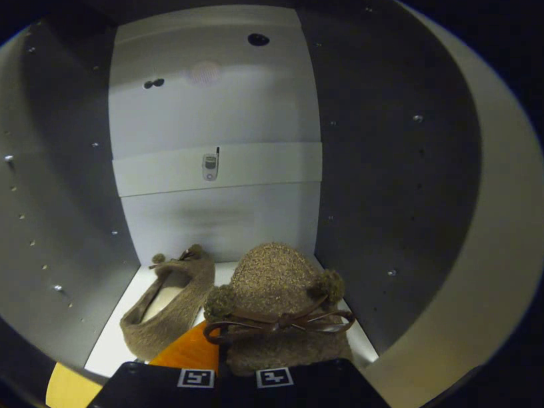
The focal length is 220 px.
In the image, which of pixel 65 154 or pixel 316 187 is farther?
pixel 316 187

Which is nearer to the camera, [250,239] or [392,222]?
[392,222]

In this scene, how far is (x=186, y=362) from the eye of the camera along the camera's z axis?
0.228 ft

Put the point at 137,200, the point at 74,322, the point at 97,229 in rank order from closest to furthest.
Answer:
the point at 74,322 < the point at 97,229 < the point at 137,200

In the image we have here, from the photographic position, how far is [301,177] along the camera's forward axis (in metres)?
0.346

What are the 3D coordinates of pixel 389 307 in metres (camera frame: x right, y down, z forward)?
(0.123, 0.113, 0.173)

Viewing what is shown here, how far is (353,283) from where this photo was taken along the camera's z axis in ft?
0.831

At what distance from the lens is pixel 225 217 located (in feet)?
1.142

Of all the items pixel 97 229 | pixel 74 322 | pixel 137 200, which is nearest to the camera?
pixel 74 322

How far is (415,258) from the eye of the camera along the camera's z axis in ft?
0.488

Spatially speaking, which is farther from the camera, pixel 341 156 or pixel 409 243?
pixel 341 156

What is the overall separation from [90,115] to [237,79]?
9.01 inches

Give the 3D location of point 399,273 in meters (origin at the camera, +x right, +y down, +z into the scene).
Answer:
(0.120, 0.068, 0.168)

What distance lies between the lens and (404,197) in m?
0.165

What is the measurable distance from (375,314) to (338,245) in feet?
0.429

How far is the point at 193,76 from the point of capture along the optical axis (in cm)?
26.7

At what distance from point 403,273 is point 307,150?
24.6 centimetres

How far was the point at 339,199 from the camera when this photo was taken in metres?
0.296

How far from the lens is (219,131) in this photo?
0.303m

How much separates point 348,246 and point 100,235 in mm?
344

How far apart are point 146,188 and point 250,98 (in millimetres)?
230

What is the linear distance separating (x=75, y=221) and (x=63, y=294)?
0.105 meters

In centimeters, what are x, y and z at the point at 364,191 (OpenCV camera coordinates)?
(10.5, -1.7, 23.2)
